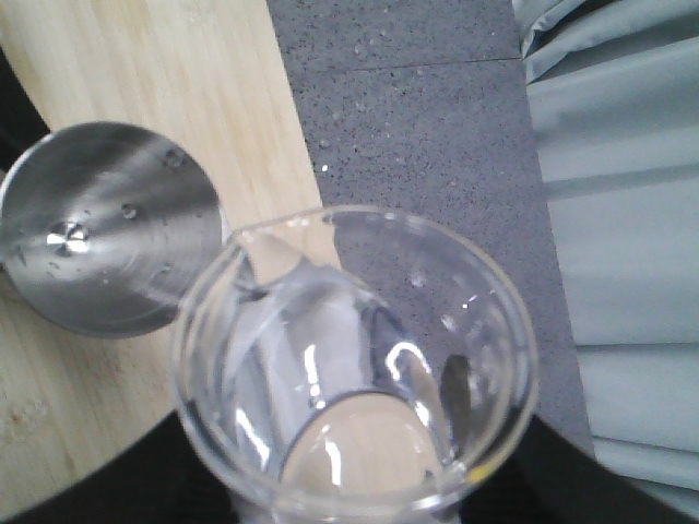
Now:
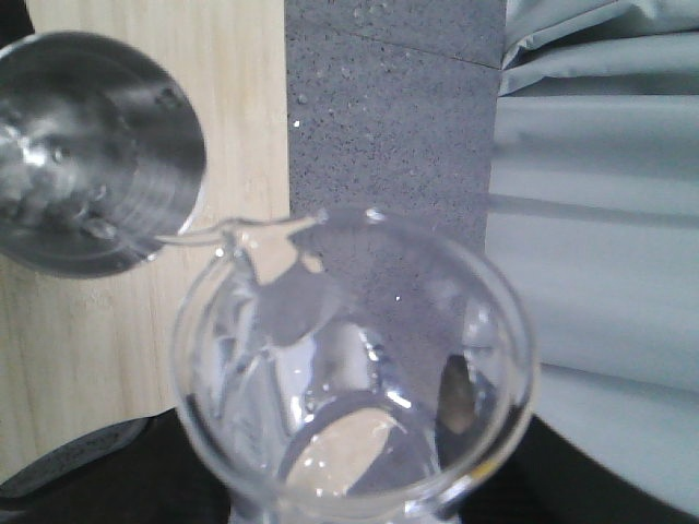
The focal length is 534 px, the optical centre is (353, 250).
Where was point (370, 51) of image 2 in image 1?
[381, 80]
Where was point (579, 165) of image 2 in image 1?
[630, 129]
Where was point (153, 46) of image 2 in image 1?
[172, 135]
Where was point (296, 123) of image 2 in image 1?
[324, 168]
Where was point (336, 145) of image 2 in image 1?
[369, 177]
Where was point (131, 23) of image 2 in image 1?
[148, 121]
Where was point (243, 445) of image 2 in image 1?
on the gripper
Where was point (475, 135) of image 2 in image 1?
[512, 129]
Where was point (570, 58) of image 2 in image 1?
[589, 26]
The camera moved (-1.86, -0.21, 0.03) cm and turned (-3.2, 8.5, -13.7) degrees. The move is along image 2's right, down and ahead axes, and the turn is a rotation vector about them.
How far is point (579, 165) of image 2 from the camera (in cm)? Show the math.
In image 1: (630, 129)
Lens distortion: small
With the camera's turn undone = (630, 129) rotated by (3.2, -8.5, 13.7) degrees = (561, 163)
Disparity in x = 561 - 579 = -18 px
Pixels from centre = 561 - 353 = 208 px
Depth = (focal length · move right - pixels from centre · move ahead) / disparity = (534 · (-1.86) - 208 · 0.03) / (-18) = (-993.24 - 6.24) / (-18) = -999.48 / (-18) = 55.5 cm
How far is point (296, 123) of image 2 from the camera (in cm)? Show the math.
In image 1: (324, 168)
Lens distortion: small
With the camera's turn undone = (324, 168) rotated by (3.2, -8.5, 13.7) degrees = (268, 122)
Disparity in x = 268 - 296 = -28 px
Pixels from centre = 268 - 353 = -85 px
Depth = (focal length · move right - pixels from centre · move ahead) / disparity = (534 · (-1.86) - (-85) · 0.03) / (-28) = (-993.24 - (-2.55)) / (-28) = -990.69 / (-28) = 35.4 cm
